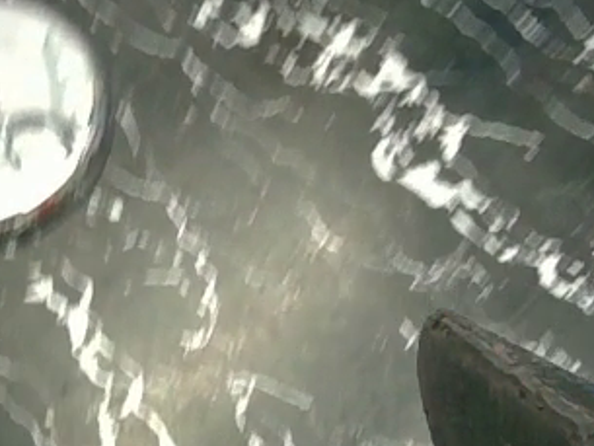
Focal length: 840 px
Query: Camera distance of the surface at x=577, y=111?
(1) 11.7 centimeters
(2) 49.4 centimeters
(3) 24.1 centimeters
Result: (2)
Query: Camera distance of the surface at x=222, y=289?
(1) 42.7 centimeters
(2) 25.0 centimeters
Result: (1)
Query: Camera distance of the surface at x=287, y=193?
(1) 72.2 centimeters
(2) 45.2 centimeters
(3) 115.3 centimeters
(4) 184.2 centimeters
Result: (2)
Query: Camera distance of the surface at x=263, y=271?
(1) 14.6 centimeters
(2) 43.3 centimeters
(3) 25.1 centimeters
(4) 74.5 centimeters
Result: (2)
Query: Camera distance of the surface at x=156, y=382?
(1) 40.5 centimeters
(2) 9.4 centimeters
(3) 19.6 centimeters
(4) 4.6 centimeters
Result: (1)
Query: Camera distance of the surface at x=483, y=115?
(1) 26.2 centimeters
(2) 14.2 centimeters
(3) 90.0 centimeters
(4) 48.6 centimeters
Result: (4)
